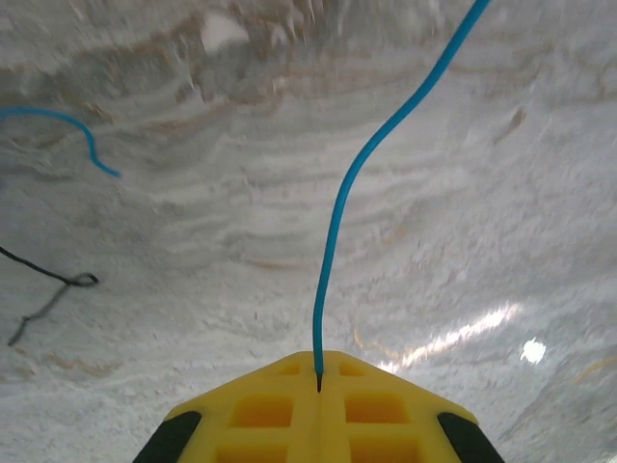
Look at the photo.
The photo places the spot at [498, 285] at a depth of 18.7 centimeters.
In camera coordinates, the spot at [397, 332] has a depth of 18.4 centimeters.
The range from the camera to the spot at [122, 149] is 17.4 centimeters.
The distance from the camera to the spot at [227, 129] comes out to 17.7 centimeters.
